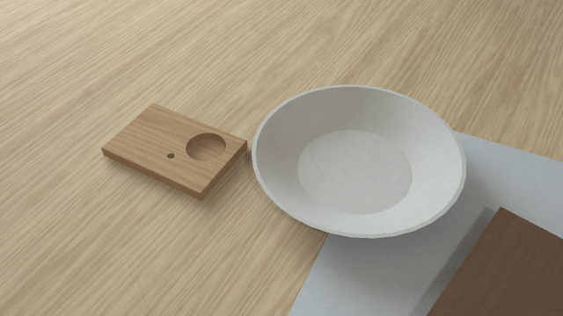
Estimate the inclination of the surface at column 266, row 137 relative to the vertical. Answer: Roughly 53 deg
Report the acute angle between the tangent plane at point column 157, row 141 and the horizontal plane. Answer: Roughly 0 deg
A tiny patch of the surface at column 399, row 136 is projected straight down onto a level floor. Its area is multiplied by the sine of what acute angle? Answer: Roughly 63 deg
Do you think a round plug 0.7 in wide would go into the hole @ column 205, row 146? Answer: Yes
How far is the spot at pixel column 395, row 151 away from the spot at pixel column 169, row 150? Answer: Roughly 7.0 in
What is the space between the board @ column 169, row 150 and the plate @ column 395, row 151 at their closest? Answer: Roughly 0.8 in
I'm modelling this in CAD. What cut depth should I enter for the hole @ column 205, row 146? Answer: Roughly 0.3 in
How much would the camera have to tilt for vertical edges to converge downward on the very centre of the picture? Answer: Roughly 44 deg
